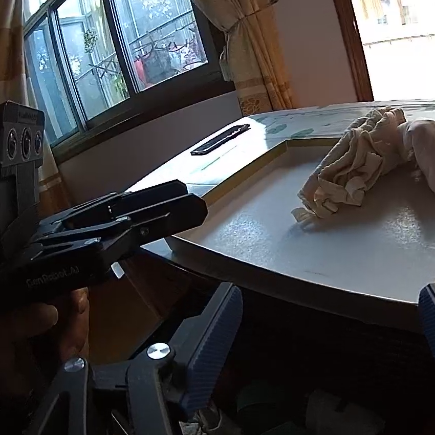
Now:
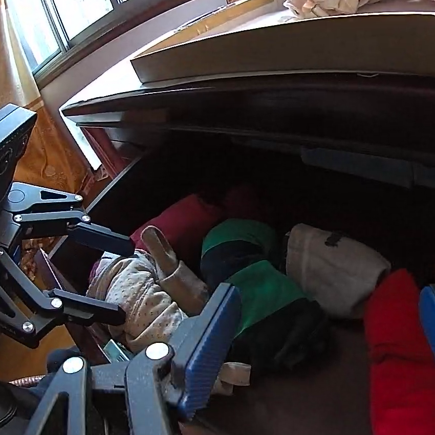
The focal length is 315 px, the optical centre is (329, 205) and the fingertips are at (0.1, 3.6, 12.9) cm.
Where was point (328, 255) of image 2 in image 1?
[337, 419]
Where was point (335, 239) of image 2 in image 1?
[343, 406]
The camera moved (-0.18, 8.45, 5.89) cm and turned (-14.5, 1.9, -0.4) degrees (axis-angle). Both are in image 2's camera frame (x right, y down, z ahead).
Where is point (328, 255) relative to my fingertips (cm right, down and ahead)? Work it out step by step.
In image 1: (337, 419)
Lens distortion: too large to triangulate
Depth by eye ≈ 19.5 cm
Right of the camera = (x - centre x) * depth / focal length = (328 - 329) * 19.5 / 315 = -0.1 cm
Down from the camera = (y - centre y) * depth / focal length = (255 - 205) * 19.5 / 315 = 3.1 cm
From the fingertips = (right, down, depth) - fingertips = (-0.1, 3.1, 19.5) - (0.1, 3.6, 12.9) = (-0.2, -0.5, 6.6) cm
Between the fingers? no
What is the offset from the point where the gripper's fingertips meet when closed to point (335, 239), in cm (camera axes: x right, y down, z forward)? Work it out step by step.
In image 1: (343, 406)
Lens distortion: too large to triangulate
Depth by eye ≈ 19.9 cm
Right of the camera = (x - centre x) * depth / focal length = (335 - 329) * 19.9 / 315 = 0.4 cm
Down from the camera = (y - centre y) * depth / focal length = (239 - 205) * 19.9 / 315 = 2.1 cm
From the fingertips = (right, down, depth) - fingertips = (0.4, 2.1, 19.9) - (0.1, 3.6, 12.9) = (0.3, -1.5, 7.0) cm
Between the fingers? no
